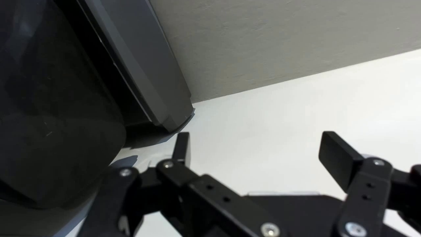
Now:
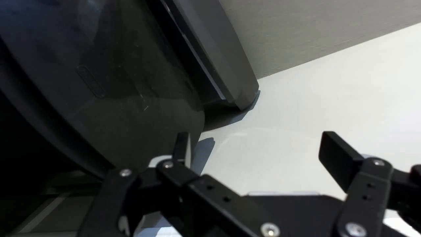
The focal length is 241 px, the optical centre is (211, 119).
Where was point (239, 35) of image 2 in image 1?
[184, 61]
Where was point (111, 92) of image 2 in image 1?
[11, 120]
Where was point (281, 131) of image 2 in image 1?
hidden
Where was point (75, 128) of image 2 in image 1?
out of view
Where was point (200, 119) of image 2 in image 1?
[118, 141]
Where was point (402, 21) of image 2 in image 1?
[316, 68]
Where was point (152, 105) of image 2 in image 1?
[57, 130]
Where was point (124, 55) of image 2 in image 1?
[33, 87]
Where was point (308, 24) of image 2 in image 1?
[241, 60]
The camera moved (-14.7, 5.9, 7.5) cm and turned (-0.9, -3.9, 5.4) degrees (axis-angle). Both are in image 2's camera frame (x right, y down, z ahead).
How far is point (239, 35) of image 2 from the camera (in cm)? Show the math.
Match in image 1: (184, 61)
Lens distortion: small
Without the rotation = (184, 61) rotated by (0.9, 3.9, -5.4) degrees = (195, 59)
Parallax in x = 195 − 239 = -44 px
Pixels from centre = 195 − 211 = -16 px
Depth = (focal length × move right − pixels from centre × move ahead) / parallax = (241 × (-14.7) − (-16) × 7.5) / (-44) = (-3542.7 − (-120)) / (-44) = -3422.7 / (-44) = 77.8 cm
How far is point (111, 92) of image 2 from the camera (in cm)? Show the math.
Match in image 1: (11, 120)
Lens distortion: small
Without the rotation = (11, 120) rotated by (0.9, 3.9, -5.4) degrees = (38, 133)
Parallax in x = 38 − 111 = -73 px
Pixels from centre = 38 − 211 = -173 px
Depth = (focal length × move right − pixels from centre × move ahead) / parallax = (241 × (-14.7) − (-173) × 7.5) / (-73) = (-3542.7 − (-1297.5)) / (-73) = -2245.2 / (-73) = 30.8 cm
